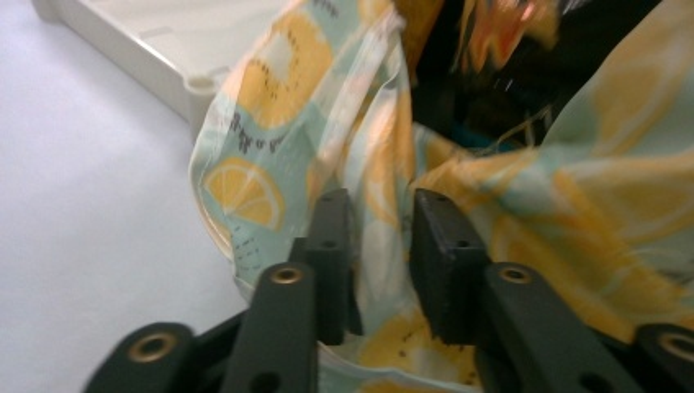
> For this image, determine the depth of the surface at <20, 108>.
18.8 cm.
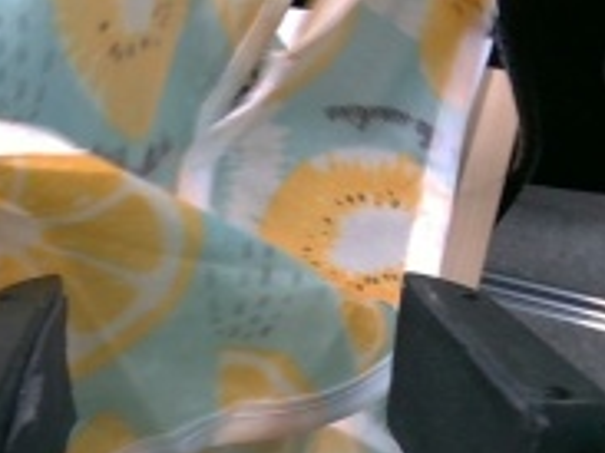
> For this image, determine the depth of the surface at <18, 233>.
9.4 cm.
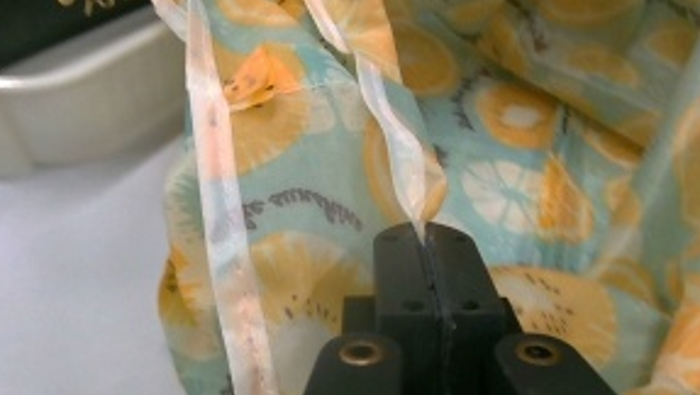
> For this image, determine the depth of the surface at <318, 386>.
6.3 cm.
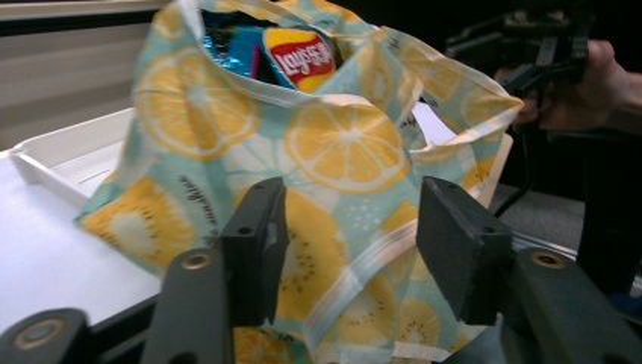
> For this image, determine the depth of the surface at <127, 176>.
13.6 cm.
